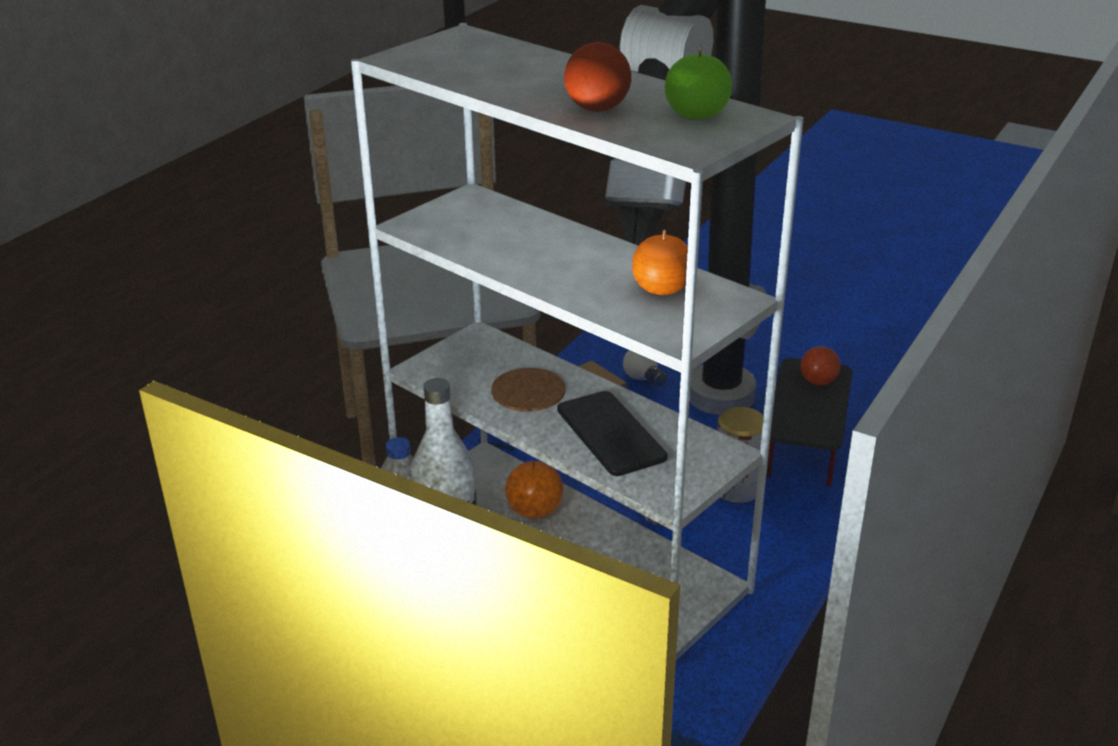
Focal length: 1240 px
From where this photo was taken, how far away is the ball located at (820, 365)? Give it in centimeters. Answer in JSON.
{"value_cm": 177}
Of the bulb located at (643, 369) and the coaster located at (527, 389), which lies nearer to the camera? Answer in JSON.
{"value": "coaster"}
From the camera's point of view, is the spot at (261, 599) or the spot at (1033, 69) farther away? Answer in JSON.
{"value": "spot at (1033, 69)"}
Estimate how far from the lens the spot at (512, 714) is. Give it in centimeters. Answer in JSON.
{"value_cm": 119}
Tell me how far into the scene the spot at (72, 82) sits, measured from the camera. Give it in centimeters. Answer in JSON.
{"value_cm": 407}
